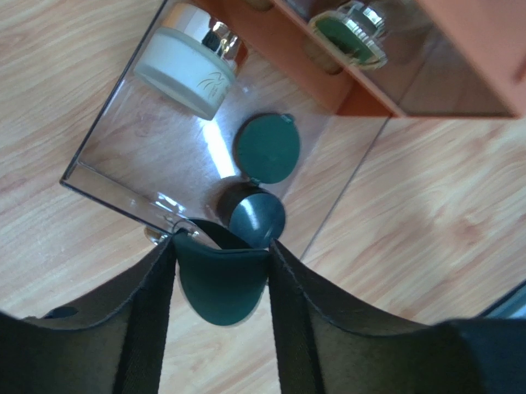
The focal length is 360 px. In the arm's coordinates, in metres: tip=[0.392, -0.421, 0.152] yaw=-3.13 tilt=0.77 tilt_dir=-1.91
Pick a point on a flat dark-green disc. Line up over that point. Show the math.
Flat dark-green disc: at (221, 288)
Going straight down, the gripper lands at: (221, 245)
Offset right in the image: about -0.002 m
Offset up in the image: about -0.014 m
Image right, in the arm's axes = (cos(yaw), sin(yaw)) = (cos(-3.13), sin(-3.13)) = (-1.000, -0.012)
Image up, in the arm's axes = (-sin(yaw), cos(yaw)) = (0.012, -1.000)
Move = offset right * image right + offset up * image up = -0.002 * (-1.000, -0.012) + (-0.014) * (0.012, -1.000) = (0.002, 0.014) m
New position = tip + move = (0.392, -0.421) + (0.002, 0.014) = (0.394, -0.407) m
Distance to move = sqrt(0.002^2 + 0.014^2) = 0.014 m
Lined up already (within 0.02 m)? 0.014 < 0.02, so yes
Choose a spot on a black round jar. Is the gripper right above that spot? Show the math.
Black round jar: at (256, 215)
Going straight down, the gripper lands at: (221, 245)
Offset right in the image: about 0.056 m
Offset up in the image: about -0.008 m (measured in the arm's xy plane; from this camera angle, the point appears above the landing spot)
Image right, in the arm's axes = (cos(yaw), sin(yaw)) = (cos(-3.13), sin(-3.13)) = (-1.000, -0.012)
Image up, in the arm's axes = (-sin(yaw), cos(yaw)) = (0.012, -1.000)
Move = offset right * image right + offset up * image up = 0.056 * (-1.000, -0.012) + (-0.008) * (0.012, -1.000) = (-0.056, 0.007) m
New position = tip + move = (0.392, -0.421) + (-0.056, 0.007) = (0.336, -0.414) m
Distance to move = sqrt((-0.056)^2 + 0.007^2) = 0.056 m
Lined up (within 0.02 m)? 0.056 >= 0.02, so no
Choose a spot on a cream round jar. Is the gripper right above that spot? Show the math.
Cream round jar: at (184, 62)
Going straight down, the gripper lands at: (221, 245)
Offset right in the image: about -0.001 m
Offset up in the image: about 0.087 m
Image right, in the arm's axes = (cos(yaw), sin(yaw)) = (cos(-3.13), sin(-3.13)) = (-1.000, -0.012)
Image up, in the arm's axes = (-sin(yaw), cos(yaw)) = (0.012, -1.000)
Move = offset right * image right + offset up * image up = -0.001 * (-1.000, -0.012) + 0.087 * (0.012, -1.000) = (0.002, -0.087) m
New position = tip + move = (0.392, -0.421) + (0.002, -0.087) = (0.394, -0.508) m
Distance to move = sqrt(0.002^2 + (-0.087)^2) = 0.087 m
Lined up (within 0.02 m)? 0.087 >= 0.02, so no
